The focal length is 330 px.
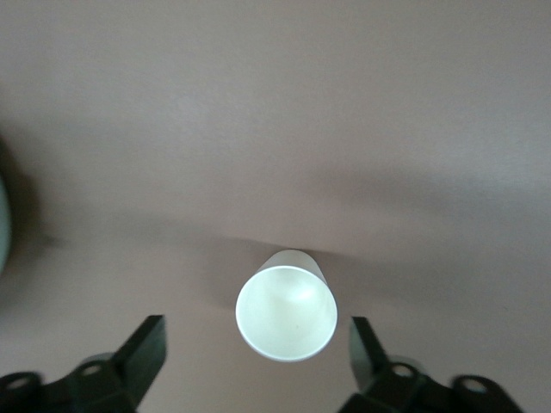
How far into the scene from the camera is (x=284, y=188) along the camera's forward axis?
319mm

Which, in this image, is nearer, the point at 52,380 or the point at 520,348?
the point at 520,348

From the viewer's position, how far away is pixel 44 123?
1.064 ft

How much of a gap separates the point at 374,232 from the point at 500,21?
0.209 metres

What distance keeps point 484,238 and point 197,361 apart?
1.044ft

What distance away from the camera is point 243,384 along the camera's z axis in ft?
1.186

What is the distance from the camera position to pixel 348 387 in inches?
13.89

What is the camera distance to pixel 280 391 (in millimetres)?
360

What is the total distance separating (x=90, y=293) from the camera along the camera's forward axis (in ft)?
1.164

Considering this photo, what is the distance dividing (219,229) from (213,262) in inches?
1.41

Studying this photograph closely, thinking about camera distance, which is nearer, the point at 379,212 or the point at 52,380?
the point at 379,212

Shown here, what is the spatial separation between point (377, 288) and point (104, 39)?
1.153ft

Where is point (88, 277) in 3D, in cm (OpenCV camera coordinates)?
(-20.2, 7.1, 35.2)

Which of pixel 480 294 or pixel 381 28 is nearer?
pixel 381 28

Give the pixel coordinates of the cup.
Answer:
(286,313)

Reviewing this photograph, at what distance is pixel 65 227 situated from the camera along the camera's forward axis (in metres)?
0.343

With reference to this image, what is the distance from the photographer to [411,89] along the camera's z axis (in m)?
0.295

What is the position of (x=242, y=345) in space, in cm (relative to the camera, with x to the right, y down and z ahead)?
(-3.8, 14.4, 35.3)
